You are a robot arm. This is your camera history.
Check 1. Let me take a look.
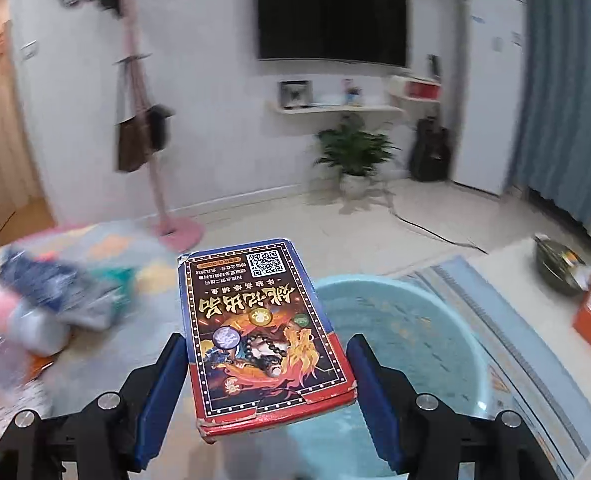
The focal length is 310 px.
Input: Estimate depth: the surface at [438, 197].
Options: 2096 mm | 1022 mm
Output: 2096 mm
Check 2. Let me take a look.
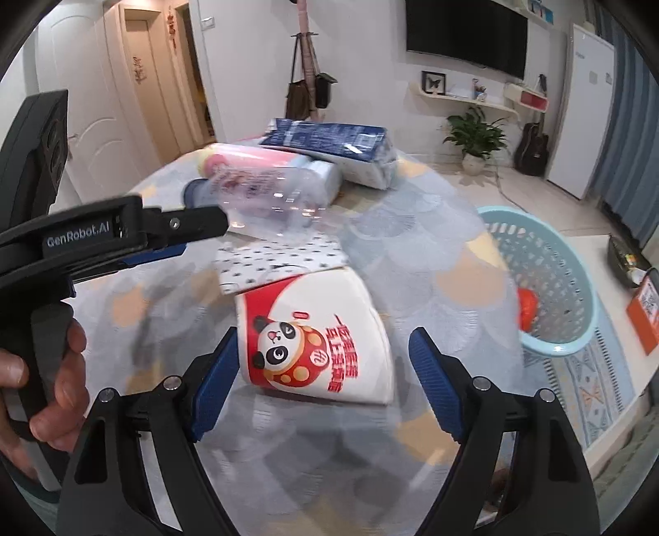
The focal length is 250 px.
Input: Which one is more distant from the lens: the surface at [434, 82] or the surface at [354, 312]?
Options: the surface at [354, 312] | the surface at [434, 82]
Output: the surface at [434, 82]
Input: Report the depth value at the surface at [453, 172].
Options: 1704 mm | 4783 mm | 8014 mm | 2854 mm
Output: 1704 mm
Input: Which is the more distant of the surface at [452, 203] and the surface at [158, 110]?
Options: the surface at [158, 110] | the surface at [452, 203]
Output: the surface at [158, 110]
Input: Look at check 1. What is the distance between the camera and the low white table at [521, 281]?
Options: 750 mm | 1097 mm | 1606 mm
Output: 750 mm
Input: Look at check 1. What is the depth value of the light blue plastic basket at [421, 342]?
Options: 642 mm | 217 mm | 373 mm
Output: 373 mm
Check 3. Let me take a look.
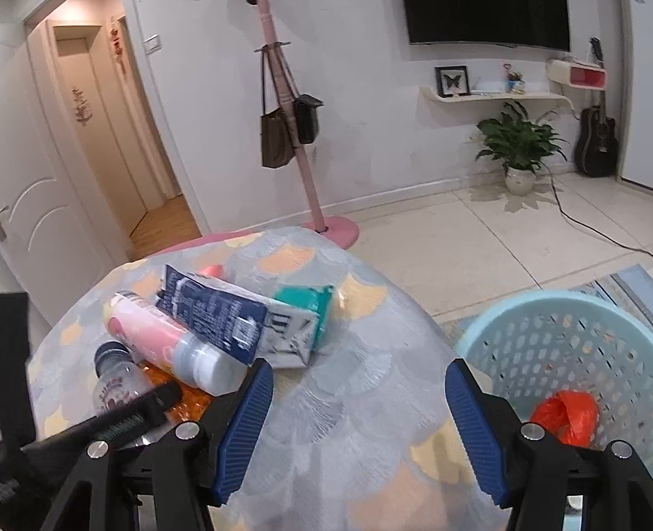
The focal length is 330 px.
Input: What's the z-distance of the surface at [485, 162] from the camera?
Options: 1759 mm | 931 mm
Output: 1759 mm
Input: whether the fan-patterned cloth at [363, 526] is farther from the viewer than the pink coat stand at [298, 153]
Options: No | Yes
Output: No
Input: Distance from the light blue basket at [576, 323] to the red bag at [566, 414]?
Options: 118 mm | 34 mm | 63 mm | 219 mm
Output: 118 mm
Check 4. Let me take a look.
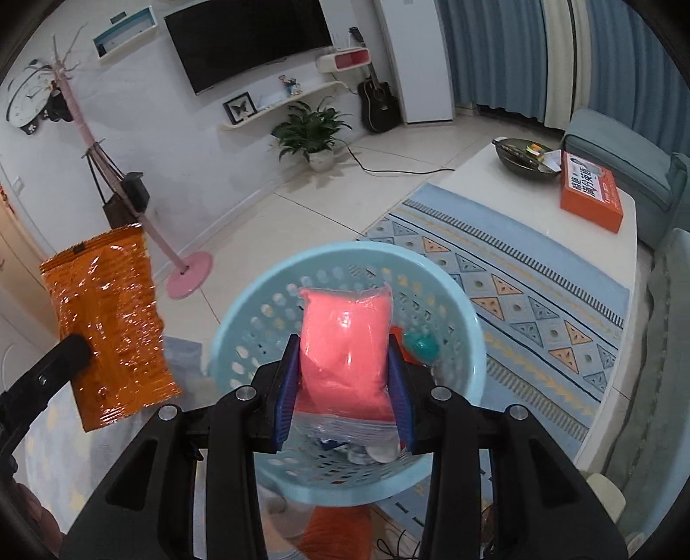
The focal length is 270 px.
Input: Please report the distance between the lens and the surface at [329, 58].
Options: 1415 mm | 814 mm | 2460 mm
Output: 1415 mm
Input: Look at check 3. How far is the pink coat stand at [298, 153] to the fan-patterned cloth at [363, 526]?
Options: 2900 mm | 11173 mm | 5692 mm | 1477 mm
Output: 1477 mm
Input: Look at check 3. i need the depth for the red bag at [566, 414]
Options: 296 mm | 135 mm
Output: 296 mm
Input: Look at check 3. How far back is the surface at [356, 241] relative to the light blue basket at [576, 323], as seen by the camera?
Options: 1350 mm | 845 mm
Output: 1350 mm
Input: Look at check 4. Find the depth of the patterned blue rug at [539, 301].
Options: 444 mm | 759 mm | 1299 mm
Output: 444 mm
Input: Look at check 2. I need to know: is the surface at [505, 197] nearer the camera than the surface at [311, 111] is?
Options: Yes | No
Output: No
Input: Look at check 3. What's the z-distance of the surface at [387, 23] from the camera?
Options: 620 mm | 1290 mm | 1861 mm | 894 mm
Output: 1290 mm
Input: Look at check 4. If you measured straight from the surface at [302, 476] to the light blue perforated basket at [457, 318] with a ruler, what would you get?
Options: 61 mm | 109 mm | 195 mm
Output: 195 mm
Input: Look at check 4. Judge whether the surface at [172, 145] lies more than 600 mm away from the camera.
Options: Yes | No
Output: Yes
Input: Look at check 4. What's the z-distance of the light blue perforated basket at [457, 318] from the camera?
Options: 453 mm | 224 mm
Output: 224 mm
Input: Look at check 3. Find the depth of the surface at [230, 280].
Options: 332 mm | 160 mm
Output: 332 mm
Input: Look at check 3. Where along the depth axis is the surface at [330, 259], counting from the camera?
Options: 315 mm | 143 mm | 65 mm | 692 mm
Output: 315 mm
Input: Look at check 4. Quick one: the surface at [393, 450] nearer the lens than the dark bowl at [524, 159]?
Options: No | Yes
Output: Yes
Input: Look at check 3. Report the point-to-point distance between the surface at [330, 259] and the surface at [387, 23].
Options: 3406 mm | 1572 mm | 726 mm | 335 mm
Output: 1572 mm
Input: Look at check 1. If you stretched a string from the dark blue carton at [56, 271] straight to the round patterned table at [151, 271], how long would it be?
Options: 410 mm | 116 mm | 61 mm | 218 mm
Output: 116 mm
